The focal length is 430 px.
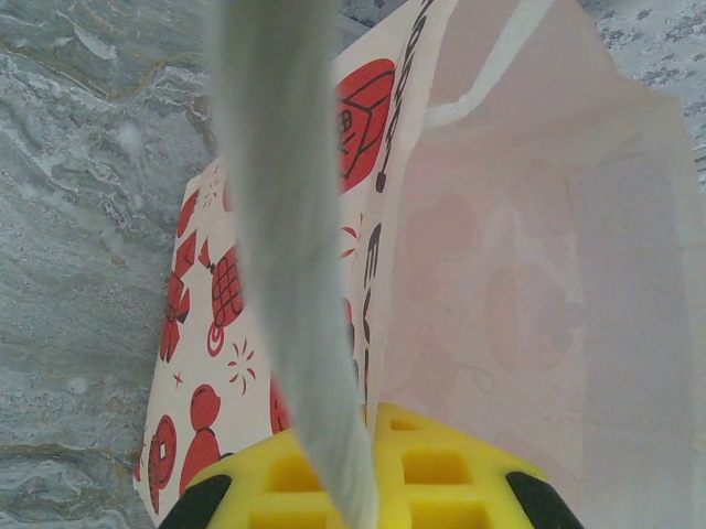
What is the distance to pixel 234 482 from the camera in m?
0.061

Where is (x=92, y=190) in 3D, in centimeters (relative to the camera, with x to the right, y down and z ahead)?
(-18.0, -5.1, 29.1)

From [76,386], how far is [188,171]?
16.4 cm

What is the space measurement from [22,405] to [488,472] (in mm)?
296

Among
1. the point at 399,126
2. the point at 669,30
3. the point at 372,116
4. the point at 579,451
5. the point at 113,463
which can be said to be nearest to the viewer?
the point at 399,126

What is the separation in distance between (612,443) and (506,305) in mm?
64

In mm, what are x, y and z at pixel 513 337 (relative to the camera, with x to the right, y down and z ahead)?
(61, 29, 170)

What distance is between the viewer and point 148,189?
0.308 m

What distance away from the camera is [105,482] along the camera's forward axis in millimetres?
269

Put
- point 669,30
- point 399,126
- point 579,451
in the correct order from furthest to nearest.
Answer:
point 669,30 > point 579,451 > point 399,126

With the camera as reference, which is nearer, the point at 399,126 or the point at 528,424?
the point at 399,126

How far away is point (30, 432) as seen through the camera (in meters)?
0.255

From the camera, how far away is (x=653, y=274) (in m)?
0.170

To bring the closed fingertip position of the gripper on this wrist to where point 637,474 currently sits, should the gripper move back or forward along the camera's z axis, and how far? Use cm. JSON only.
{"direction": "forward", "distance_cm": 6.3}

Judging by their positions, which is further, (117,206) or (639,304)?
(117,206)

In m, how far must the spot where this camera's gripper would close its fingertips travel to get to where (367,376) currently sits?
0.038

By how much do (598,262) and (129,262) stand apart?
28.2 cm

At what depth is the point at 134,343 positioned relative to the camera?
28.9 centimetres

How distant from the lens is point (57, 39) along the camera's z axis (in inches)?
11.58

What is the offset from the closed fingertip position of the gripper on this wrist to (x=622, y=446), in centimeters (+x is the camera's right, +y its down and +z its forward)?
(9.7, 3.3, 6.7)

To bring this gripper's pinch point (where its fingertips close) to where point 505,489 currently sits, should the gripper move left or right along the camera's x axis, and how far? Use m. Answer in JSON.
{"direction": "right", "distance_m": 0.019}

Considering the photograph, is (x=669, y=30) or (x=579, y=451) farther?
(x=669, y=30)

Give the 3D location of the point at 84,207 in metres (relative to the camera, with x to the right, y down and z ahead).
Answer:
(-0.183, -0.038, 0.287)

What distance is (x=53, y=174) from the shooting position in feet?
0.921

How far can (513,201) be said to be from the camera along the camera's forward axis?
17.4cm

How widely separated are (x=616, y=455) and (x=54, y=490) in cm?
30.1

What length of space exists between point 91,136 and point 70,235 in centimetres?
7.1
